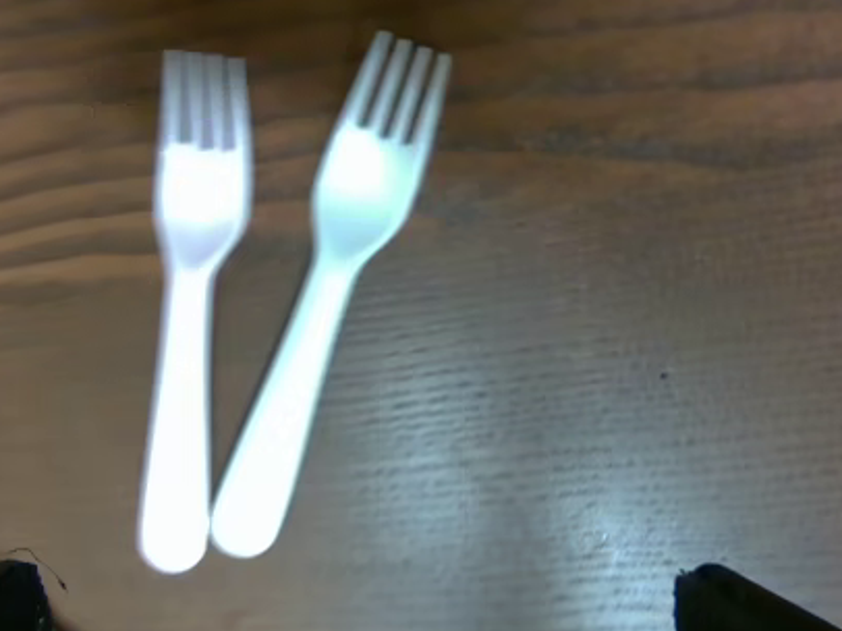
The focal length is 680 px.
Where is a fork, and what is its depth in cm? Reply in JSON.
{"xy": [372, 169], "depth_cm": 18.3}
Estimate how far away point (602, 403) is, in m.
0.197
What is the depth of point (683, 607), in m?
0.093
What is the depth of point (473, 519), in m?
0.214
